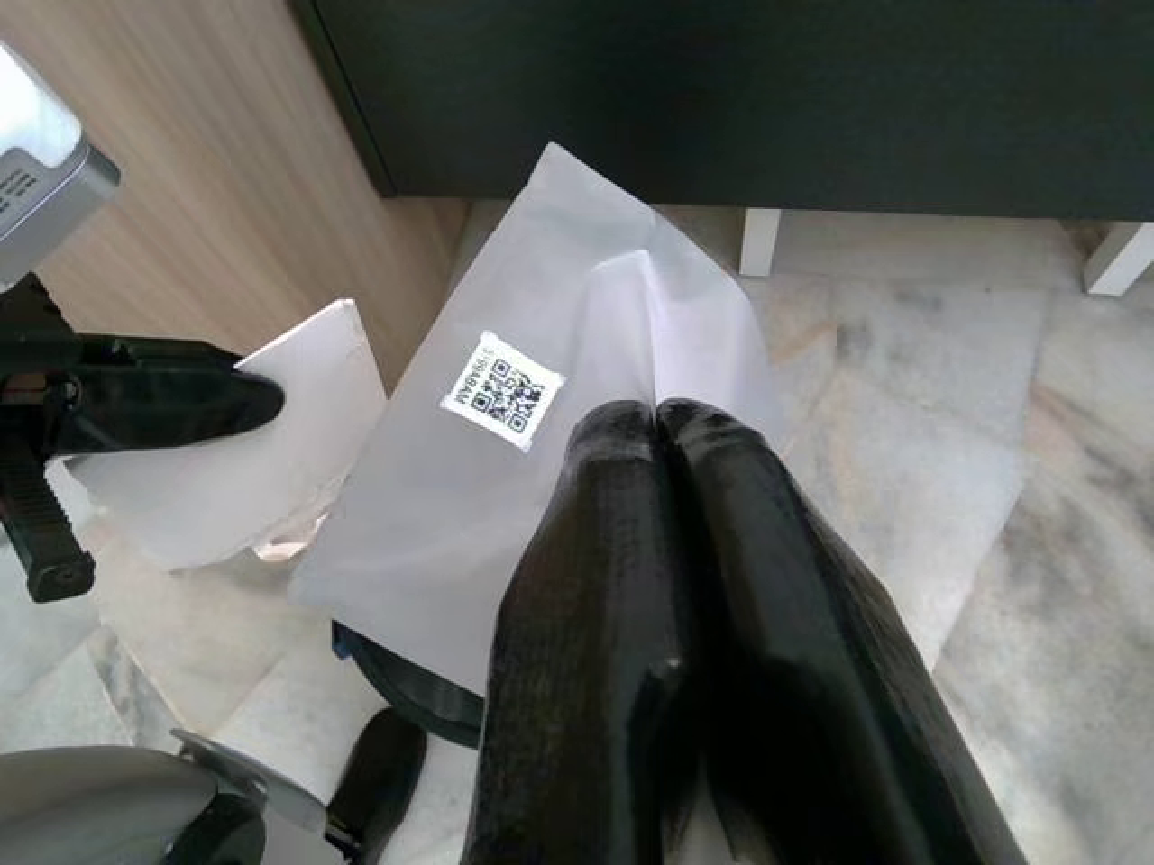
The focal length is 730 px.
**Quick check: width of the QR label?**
1.5 cm.

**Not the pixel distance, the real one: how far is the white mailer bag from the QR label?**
2.3 cm.

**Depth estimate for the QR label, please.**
12.3 cm.

